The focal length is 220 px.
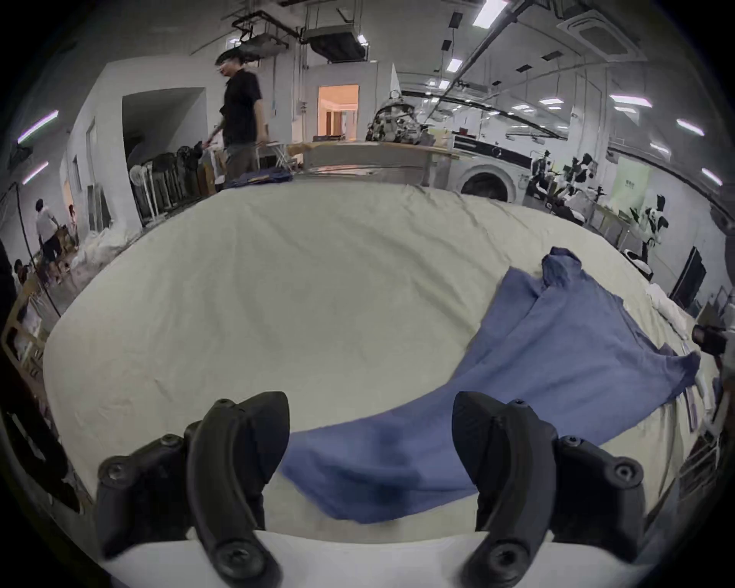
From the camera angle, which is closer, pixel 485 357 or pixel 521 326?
pixel 485 357

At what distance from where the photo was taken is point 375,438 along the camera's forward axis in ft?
0.484

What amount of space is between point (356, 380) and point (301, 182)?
2.694ft

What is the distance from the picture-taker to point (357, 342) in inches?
8.70

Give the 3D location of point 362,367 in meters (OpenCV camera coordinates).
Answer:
(-0.005, 0.070, 0.200)

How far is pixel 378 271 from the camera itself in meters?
0.315

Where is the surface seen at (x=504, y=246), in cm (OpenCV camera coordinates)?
(31.2, -11.0, 42.9)

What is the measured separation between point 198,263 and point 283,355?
0.856ft

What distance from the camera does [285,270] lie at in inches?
11.93

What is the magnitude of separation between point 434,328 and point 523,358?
0.118 metres

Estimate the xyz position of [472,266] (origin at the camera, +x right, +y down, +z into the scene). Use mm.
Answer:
(182, -49, 349)

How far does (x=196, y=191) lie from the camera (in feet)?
10.154

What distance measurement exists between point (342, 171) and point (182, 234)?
0.791 metres

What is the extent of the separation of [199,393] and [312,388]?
11.4cm

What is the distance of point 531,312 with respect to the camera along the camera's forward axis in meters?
0.264

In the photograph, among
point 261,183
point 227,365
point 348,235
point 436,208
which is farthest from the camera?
point 261,183

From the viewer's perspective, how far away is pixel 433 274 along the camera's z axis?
321 millimetres

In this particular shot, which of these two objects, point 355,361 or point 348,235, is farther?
point 348,235

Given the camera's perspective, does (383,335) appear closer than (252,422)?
No

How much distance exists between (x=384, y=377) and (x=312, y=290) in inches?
5.68

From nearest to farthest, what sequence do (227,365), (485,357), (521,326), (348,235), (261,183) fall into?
(227,365) → (485,357) → (521,326) → (348,235) → (261,183)

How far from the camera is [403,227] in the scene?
0.444 metres

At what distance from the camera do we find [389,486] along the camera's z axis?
118 mm
